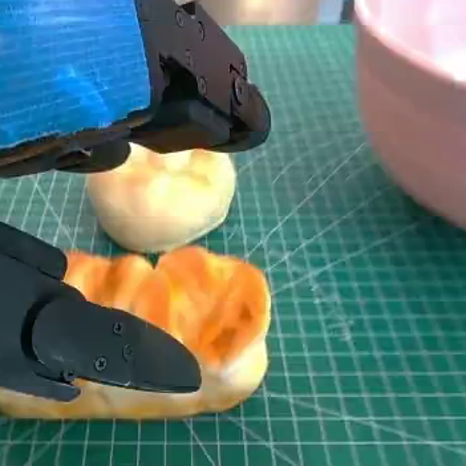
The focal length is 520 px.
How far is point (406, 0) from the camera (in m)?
0.273
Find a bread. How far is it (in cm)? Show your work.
Position in the image: (157, 202)
Edges: (89, 195), (230, 205)
Span in pixels = sqrt((230 - 89)^2 + (205 - 195)^2) = 141 px
Real span: about 7.0 cm
Distance from the camera = focal length * real span / span in pixels = 520 * 7.0 / 141 = 25.8 cm
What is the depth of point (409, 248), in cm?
26.1
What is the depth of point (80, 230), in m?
0.275
